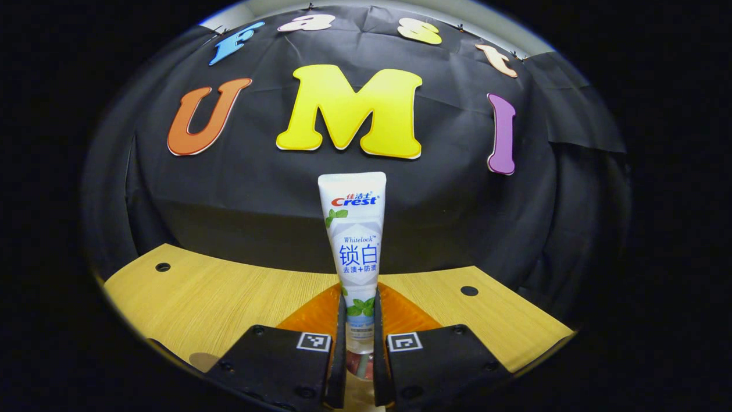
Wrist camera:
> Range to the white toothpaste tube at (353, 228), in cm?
9.9 cm
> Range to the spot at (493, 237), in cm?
53.7 cm
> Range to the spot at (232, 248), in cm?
40.3 cm
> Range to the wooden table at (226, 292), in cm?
27.8 cm
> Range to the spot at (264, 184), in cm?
39.6 cm
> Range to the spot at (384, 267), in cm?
48.2 cm
